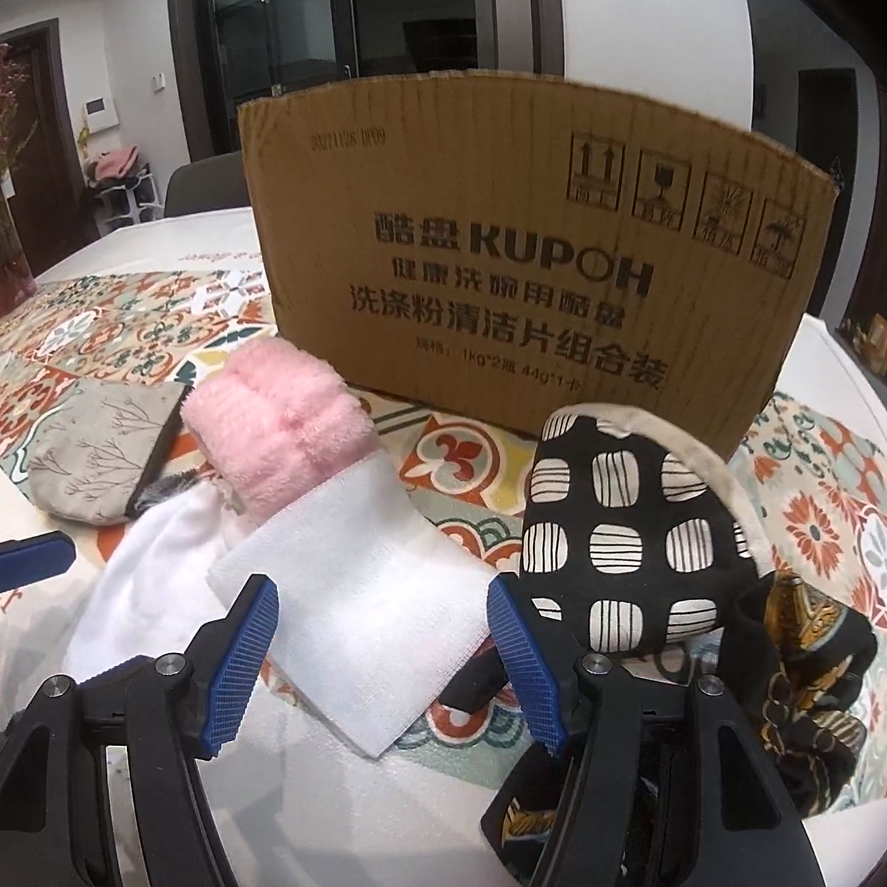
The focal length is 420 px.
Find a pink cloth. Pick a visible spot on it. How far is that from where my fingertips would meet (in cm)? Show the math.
Where the fingertips would meet: at (385, 586), depth ≈ 12.9 cm
Pink cloth: at (278, 423), depth ≈ 13.6 cm
Ahead = object depth - fingertip depth = 13.6 - 12.9 = 0.7 cm
Right of the fingertips ≈ -3.5 cm
Down from the fingertips ≈ -5.2 cm
Total distance = √(ahead² + right² + down²) = √(0.7² + (-3.5)² + (-5.2)²) = 6.3 cm
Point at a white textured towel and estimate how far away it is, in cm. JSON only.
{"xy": [381, 598], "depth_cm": 13.6}
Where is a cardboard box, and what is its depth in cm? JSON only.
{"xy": [495, 248], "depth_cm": 12.8}
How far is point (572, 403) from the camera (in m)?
0.159
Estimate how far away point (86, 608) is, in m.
0.138
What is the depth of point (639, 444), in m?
0.118
